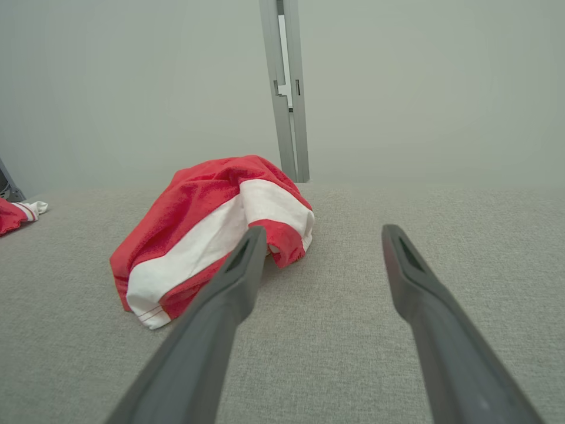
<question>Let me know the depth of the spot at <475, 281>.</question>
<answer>about 249mm</answer>
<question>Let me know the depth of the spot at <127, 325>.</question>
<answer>about 263mm</answer>
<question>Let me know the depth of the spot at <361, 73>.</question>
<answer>about 644mm</answer>
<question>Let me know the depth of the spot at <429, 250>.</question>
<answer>about 291mm</answer>
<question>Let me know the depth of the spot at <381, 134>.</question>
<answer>about 698mm</answer>
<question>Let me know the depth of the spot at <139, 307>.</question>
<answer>about 249mm</answer>
